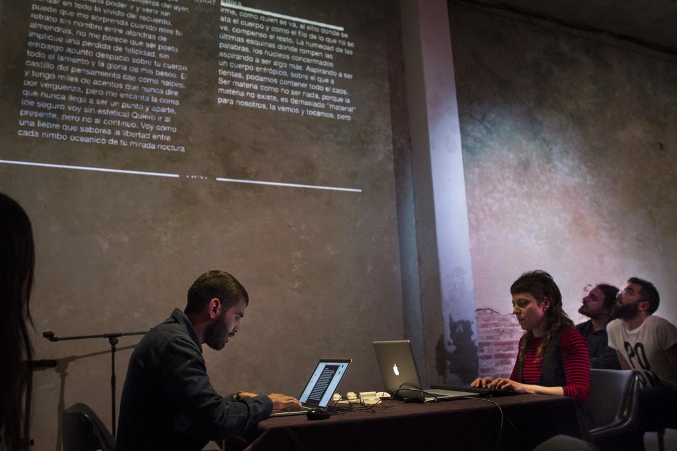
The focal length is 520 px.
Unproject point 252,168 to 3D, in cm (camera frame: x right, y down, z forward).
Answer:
(-70, -46, 422)

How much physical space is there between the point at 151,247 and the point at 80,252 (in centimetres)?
47

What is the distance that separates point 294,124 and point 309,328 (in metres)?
1.72

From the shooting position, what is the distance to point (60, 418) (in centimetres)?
338

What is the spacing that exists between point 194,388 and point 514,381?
1491mm

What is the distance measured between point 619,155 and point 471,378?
336 centimetres

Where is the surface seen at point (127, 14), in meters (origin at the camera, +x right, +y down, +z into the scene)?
(-1.66, -1.66, 4.06)

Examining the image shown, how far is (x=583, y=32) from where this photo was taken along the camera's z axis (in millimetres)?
6133

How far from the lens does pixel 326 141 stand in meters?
4.52

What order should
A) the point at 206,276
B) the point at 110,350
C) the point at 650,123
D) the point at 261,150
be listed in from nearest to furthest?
the point at 206,276 → the point at 110,350 → the point at 261,150 → the point at 650,123

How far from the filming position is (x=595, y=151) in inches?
227

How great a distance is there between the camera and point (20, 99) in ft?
12.1

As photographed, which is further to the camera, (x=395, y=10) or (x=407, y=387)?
(x=395, y=10)

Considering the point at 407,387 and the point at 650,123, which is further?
the point at 650,123

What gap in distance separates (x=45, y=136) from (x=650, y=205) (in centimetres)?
607

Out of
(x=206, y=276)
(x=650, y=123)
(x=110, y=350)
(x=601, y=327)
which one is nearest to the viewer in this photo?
(x=206, y=276)

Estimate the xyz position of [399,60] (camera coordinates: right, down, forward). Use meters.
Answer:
(0.60, -1.62, 5.07)

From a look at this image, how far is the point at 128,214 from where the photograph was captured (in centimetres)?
379

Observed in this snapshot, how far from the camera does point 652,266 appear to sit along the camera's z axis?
5.68 meters

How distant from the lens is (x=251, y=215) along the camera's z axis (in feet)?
13.5

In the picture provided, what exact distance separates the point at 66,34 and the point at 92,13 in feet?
0.88

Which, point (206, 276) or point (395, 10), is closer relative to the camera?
point (206, 276)

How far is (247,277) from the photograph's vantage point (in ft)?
13.1
